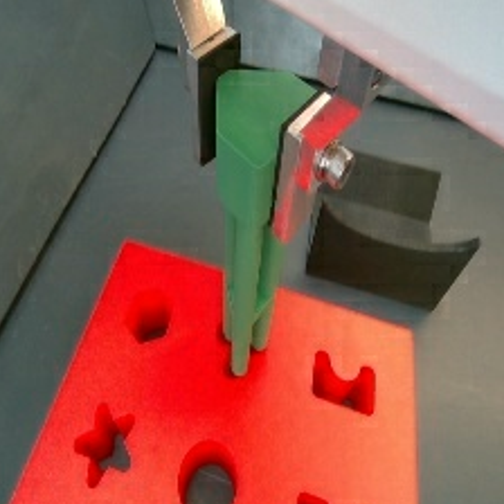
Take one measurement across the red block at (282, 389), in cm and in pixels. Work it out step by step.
Real size ≈ 23.4 cm
Edges: (61, 389), (412, 389)
Apparent size = 412 − 61 = 351 px
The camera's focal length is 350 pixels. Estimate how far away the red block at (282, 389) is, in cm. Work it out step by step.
Depth = focal length × real size ÷ apparent size = 350 × 23.4 ÷ 351 = 23.3 cm
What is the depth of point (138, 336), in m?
0.281
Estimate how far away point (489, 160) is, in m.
0.409
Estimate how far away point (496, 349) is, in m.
0.302
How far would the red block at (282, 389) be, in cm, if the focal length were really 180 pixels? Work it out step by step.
Depth = focal length × real size ÷ apparent size = 180 × 23.4 ÷ 351 = 12.0 cm
